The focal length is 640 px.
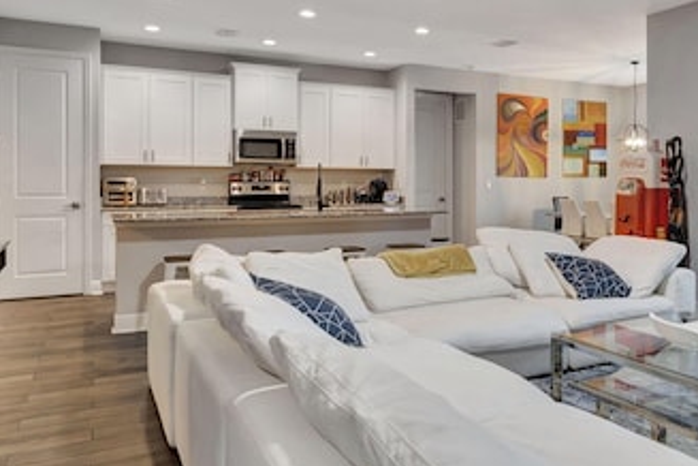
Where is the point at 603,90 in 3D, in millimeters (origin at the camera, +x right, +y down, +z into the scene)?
(3891, -2176, 9076)

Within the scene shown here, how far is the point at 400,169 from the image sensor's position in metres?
8.27

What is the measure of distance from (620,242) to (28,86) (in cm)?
563

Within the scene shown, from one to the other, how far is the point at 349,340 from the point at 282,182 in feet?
18.4

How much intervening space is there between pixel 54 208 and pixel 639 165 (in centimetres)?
557

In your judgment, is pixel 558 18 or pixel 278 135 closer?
pixel 558 18

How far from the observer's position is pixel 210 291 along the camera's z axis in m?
2.38

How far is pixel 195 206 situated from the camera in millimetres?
7810

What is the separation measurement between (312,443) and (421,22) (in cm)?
522

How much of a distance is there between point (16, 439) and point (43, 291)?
12.7 feet

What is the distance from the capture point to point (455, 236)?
8973mm

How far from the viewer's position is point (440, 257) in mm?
3791

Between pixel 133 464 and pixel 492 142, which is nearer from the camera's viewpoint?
pixel 133 464

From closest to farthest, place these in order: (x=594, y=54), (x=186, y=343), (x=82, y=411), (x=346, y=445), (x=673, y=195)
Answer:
(x=346, y=445) → (x=186, y=343) → (x=82, y=411) → (x=673, y=195) → (x=594, y=54)

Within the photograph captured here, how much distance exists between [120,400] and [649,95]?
4.59 metres

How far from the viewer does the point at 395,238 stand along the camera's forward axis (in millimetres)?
5717

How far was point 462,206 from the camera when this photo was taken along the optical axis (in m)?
8.83

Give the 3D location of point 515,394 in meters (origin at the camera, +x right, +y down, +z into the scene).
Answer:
(0.54, 0.51, 2.01)

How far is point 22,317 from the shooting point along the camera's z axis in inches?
231

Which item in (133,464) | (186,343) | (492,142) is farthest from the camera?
(492,142)

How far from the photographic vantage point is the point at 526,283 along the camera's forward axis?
397cm

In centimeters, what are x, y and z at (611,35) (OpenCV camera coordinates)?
(266, -201, 594)

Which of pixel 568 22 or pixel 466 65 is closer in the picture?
pixel 568 22
